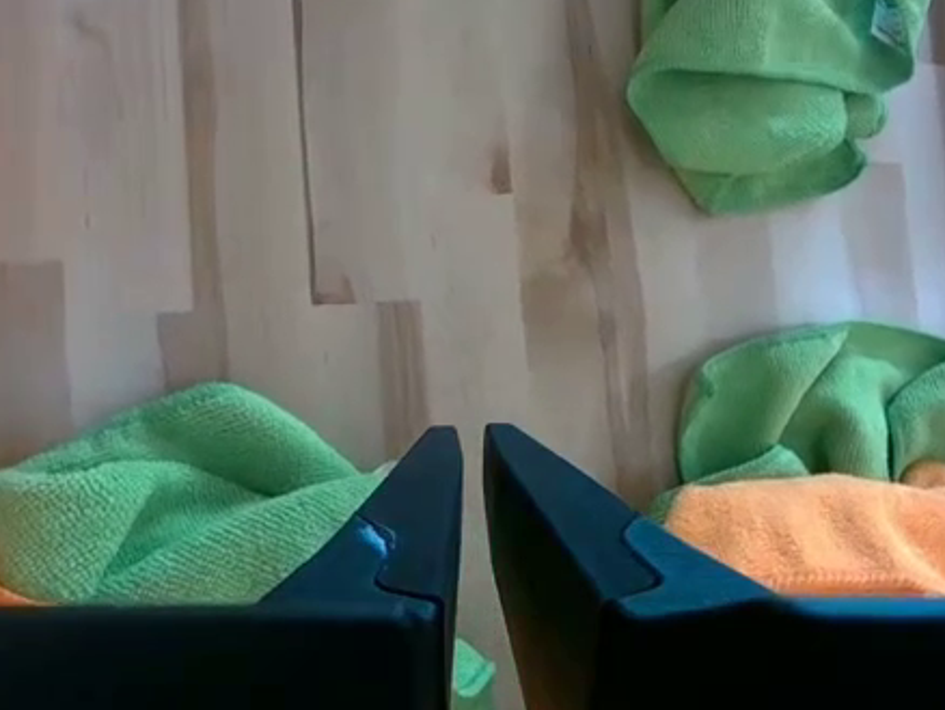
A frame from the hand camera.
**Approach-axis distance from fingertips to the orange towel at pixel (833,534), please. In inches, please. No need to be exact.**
Roughly 5 inches

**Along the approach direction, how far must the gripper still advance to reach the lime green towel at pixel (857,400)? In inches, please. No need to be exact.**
Roughly 7 inches

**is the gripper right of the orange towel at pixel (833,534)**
No

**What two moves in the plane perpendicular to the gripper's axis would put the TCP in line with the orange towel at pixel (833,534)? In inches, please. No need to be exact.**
6 inches to the right / 4 inches down

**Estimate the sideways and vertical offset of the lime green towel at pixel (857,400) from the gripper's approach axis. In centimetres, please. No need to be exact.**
19 centimetres to the right / 8 centimetres down

